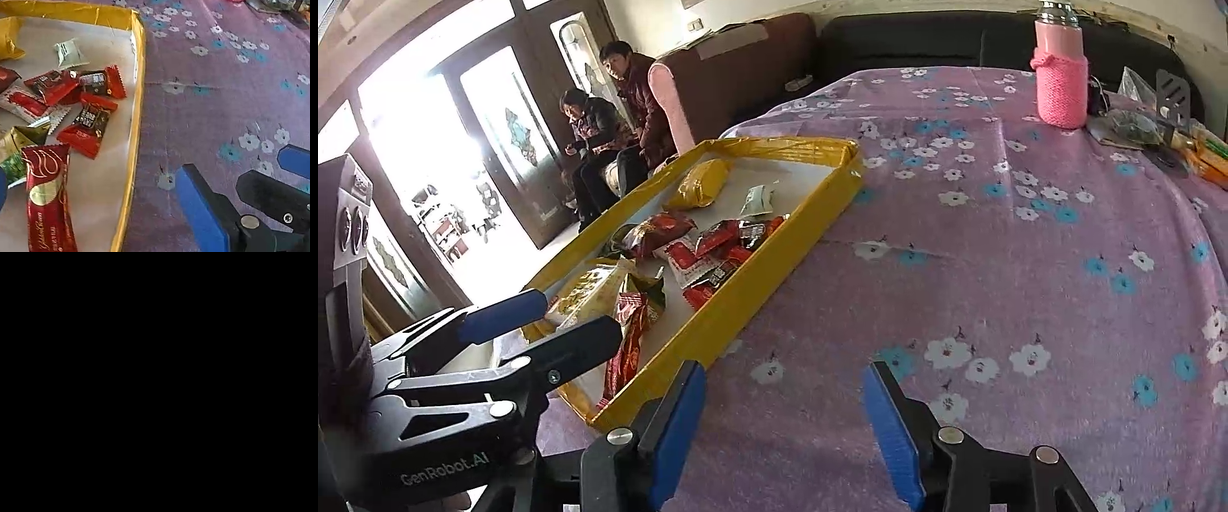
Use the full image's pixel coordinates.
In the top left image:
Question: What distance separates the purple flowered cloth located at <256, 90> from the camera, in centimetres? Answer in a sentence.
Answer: Along the camera's viewing axis, the purple flowered cloth located at <256, 90> is 33.3 centimetres out.

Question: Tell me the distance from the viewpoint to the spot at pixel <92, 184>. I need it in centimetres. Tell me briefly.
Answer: The depth of the spot at pixel <92, 184> is 20.4 centimetres.

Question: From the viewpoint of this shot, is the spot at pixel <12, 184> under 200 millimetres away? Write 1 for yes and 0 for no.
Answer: 1

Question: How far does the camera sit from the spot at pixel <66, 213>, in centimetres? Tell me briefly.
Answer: The depth of the spot at pixel <66, 213> is 16.3 centimetres.

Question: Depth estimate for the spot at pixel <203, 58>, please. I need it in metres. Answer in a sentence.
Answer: Relative to the camera, the spot at pixel <203, 58> sits at a depth of 0.355 metres.

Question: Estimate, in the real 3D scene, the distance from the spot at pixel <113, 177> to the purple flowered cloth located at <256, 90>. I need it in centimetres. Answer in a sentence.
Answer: The actual distance between the spot at pixel <113, 177> and the purple flowered cloth located at <256, 90> is close to 22.3 centimetres.

